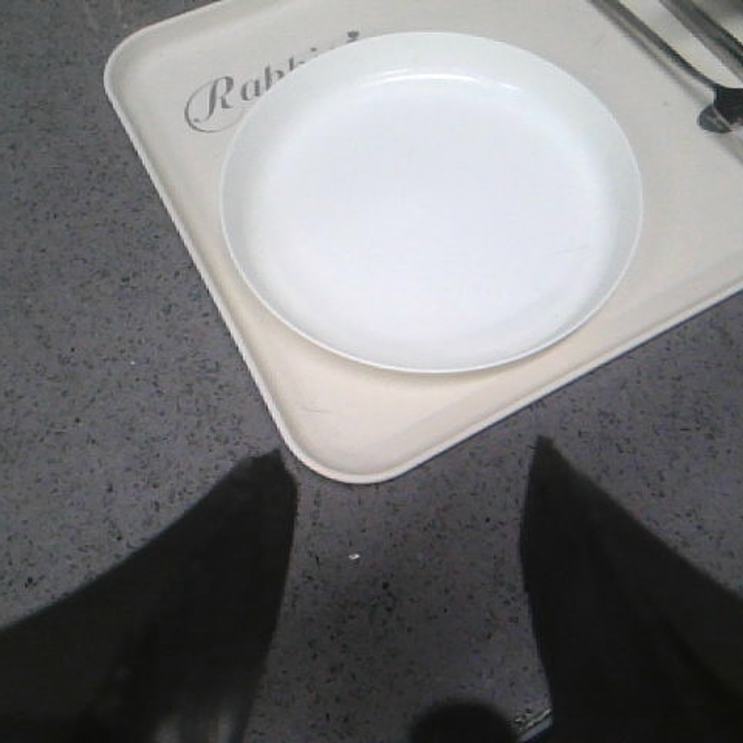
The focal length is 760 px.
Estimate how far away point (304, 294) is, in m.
0.328
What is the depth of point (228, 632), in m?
0.095
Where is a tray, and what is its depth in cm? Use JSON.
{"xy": [181, 81], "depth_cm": 38.8}
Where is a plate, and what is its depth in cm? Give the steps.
Position in the image: (432, 189)
Opposite edges: (222, 202), (641, 202)
Apparent size = 641 − 222 = 419 px
Actual size ≈ 18.4 cm
Distance = focal length × actual size ÷ apparent size = 760 × 18.4 ÷ 419 = 33.4 cm
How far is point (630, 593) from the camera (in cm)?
8.2
